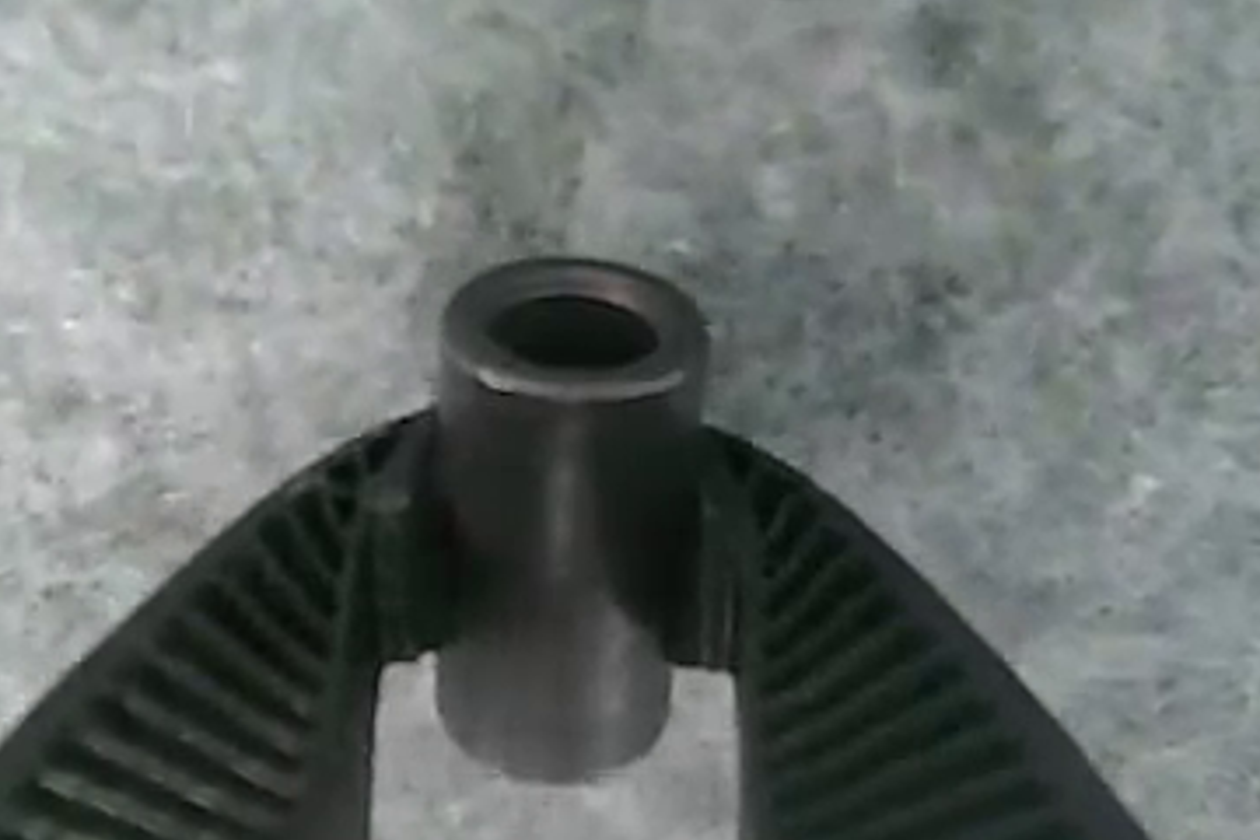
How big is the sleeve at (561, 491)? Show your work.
Real span ≈ 3.9 cm
Opposite edges: (555, 782), (566, 261)
Apparent span = √((566 − 555)² + (782 − 261)²) = 521 px
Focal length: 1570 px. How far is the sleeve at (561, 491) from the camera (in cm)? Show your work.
Depth = focal length × real span / apparent span = 1570 × 3.9 / 521 = 11.8 cm
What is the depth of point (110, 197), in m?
0.12
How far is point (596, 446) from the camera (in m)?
0.11
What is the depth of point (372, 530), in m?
0.11
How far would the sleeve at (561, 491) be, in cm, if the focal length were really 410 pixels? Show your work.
Depth = focal length × real span / apparent span = 410 × 3.9 / 521 = 3.1 cm
